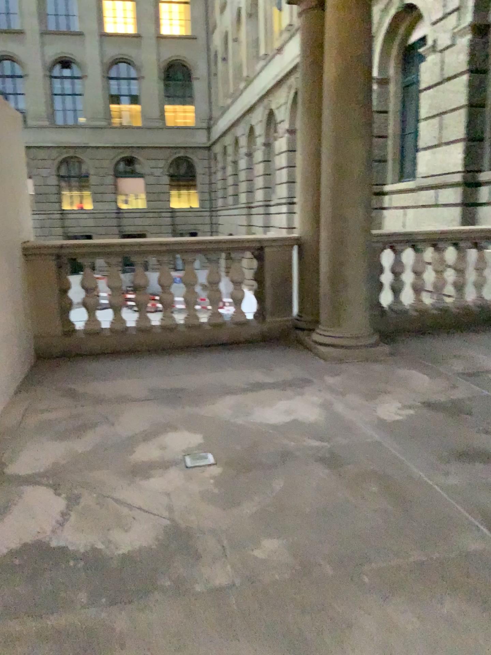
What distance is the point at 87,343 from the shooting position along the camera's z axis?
4742 mm

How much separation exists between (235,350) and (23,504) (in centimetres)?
273

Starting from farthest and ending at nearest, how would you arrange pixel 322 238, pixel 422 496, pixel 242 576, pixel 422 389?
pixel 322 238 > pixel 422 389 > pixel 422 496 > pixel 242 576

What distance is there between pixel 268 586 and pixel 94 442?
151 cm

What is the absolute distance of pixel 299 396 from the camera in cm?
366

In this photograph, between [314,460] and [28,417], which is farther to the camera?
[28,417]

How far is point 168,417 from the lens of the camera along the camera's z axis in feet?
11.0

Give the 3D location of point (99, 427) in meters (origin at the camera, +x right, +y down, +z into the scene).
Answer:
(-0.85, 0.63, 3.19)

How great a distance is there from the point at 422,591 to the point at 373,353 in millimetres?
2951

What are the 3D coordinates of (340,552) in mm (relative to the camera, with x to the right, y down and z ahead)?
(341, 828, 1937)

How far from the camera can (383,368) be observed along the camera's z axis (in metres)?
4.22

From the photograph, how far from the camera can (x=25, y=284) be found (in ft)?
14.4

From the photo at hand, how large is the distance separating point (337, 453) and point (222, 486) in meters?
0.67

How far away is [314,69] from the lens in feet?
15.6

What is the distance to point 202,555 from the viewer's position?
76.4 inches

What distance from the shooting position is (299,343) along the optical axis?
4984 mm

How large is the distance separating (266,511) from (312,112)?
370 centimetres

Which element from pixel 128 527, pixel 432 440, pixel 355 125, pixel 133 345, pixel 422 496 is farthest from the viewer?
pixel 133 345

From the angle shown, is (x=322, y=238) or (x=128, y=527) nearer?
(x=128, y=527)

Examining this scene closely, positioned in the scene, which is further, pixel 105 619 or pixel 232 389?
pixel 232 389

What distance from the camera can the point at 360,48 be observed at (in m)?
4.06

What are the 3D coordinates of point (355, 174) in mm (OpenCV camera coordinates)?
(868, -1143, 4246)

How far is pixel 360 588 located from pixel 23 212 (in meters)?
3.79
